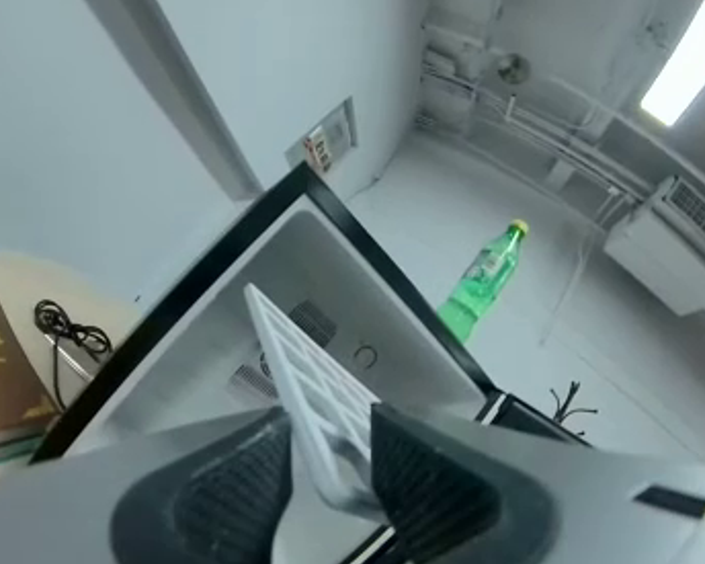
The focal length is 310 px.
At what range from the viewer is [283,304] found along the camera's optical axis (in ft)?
1.565

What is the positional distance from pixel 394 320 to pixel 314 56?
1301 millimetres

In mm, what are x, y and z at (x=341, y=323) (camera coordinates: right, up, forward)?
(-19, -70, 523)

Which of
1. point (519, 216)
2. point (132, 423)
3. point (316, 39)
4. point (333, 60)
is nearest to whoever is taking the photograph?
point (132, 423)

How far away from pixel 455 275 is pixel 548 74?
1.326 metres

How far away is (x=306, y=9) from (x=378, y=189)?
1.380 meters

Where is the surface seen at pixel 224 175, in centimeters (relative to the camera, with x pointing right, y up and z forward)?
(-61.7, 51.0, 136.2)

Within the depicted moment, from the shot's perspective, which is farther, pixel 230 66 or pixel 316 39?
pixel 316 39

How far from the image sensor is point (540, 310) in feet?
6.209

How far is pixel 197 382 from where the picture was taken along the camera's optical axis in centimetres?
43.6

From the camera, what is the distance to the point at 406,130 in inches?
86.77

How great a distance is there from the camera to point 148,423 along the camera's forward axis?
0.409 meters

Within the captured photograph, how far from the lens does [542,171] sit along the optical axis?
79.86 inches

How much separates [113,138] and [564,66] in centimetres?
230.0

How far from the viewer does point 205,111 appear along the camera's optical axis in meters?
1.067

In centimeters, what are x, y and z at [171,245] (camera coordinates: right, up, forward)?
(-88.4, 17.0, 136.1)

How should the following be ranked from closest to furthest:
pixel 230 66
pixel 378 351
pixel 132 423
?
pixel 132 423
pixel 378 351
pixel 230 66

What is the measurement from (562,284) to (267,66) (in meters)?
2.167

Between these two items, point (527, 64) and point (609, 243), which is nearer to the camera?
point (527, 64)

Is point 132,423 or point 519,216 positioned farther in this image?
point 519,216

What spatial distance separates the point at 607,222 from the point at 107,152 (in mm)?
2910

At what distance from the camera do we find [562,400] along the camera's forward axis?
67.85 inches

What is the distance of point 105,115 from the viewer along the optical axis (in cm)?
77.5
